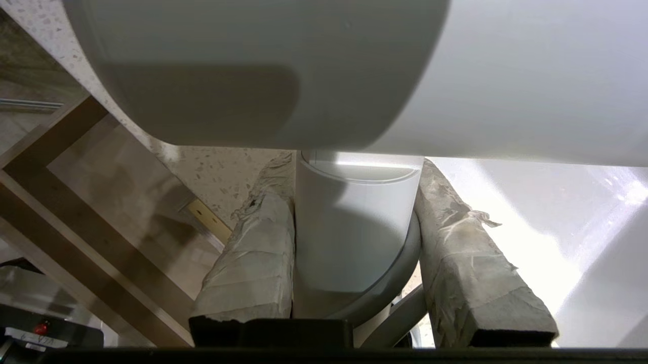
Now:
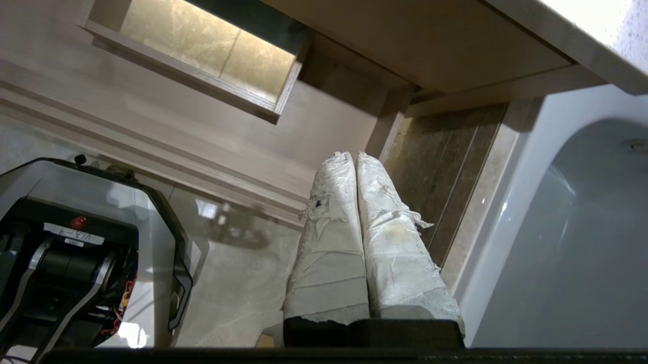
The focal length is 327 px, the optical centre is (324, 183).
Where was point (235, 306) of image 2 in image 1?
out of view
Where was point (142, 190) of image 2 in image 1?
hidden
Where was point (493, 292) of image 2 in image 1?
out of view
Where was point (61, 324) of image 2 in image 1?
out of view
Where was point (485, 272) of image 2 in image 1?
out of view
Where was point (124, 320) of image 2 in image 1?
out of view
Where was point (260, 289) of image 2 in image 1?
out of view
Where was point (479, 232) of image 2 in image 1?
out of view
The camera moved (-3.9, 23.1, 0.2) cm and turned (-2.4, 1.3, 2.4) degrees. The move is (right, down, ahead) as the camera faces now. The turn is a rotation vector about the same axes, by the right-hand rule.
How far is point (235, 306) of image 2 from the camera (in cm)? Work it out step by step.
Match in image 1: out of view, so can't triangulate
Depth by eye ≈ 112.9 cm
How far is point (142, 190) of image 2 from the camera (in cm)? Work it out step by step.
Match in image 1: hidden, so can't triangulate
Depth by eye ≈ 77.5 cm
